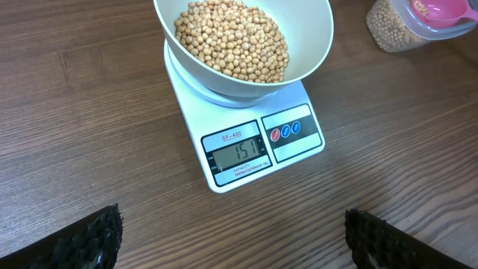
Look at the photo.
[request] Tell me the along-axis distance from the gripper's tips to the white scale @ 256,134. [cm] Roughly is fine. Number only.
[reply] 17
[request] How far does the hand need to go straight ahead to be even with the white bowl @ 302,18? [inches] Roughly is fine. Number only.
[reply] 9
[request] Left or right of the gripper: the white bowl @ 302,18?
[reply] right
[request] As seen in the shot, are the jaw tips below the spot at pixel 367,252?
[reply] No.
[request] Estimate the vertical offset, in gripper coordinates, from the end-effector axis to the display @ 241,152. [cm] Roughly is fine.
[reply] down by 6
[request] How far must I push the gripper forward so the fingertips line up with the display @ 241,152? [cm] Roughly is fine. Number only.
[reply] 16
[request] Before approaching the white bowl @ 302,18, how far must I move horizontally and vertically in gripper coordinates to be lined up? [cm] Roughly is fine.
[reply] right by 7, then up by 7
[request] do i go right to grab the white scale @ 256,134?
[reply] Yes.
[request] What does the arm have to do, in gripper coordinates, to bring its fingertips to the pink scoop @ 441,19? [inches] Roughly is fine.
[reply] right by 11, then up by 3, then forward by 12
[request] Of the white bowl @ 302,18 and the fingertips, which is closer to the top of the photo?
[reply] The white bowl @ 302,18.
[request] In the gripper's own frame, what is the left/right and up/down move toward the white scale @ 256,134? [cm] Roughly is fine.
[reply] right by 2, then down by 5
